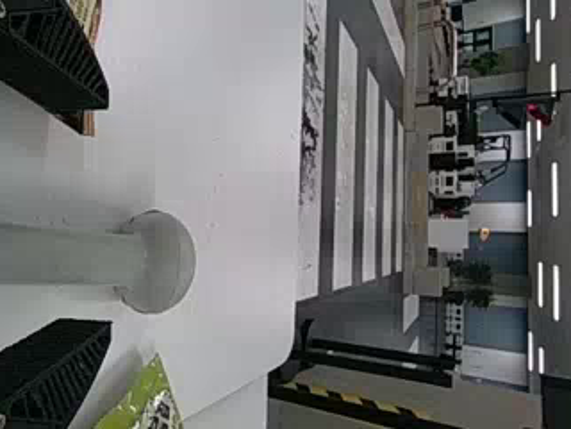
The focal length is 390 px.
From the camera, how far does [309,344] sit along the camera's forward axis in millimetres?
2612

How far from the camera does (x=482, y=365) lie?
535.08 inches

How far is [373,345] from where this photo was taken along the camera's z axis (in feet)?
14.580

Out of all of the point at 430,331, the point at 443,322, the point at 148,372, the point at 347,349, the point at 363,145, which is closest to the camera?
the point at 148,372

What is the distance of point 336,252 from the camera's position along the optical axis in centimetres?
320.5

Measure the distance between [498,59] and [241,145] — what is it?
1621.7 cm

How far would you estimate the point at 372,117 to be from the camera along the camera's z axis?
4.315m

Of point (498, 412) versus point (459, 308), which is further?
point (459, 308)

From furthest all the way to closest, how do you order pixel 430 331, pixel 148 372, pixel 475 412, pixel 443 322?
pixel 443 322 > pixel 430 331 > pixel 475 412 > pixel 148 372

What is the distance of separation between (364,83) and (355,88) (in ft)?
1.133

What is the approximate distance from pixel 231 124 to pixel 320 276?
2.518 m

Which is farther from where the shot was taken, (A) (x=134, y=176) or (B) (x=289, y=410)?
(B) (x=289, y=410)

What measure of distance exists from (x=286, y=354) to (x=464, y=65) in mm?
16180

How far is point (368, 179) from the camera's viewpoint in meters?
4.164

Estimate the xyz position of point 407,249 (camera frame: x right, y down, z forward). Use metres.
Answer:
(1.957, 0.563, 6.436)

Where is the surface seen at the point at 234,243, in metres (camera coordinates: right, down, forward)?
(-0.057, 0.033, 0.427)

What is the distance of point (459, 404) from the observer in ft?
7.335

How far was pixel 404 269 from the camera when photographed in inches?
247.88

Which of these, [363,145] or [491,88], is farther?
[491,88]

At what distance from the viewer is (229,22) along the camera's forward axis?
1.381 ft

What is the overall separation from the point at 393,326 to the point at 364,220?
217.7 centimetres

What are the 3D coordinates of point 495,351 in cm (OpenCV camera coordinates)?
(698.2, 457.9, 1351.4)

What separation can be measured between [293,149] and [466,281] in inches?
586.64
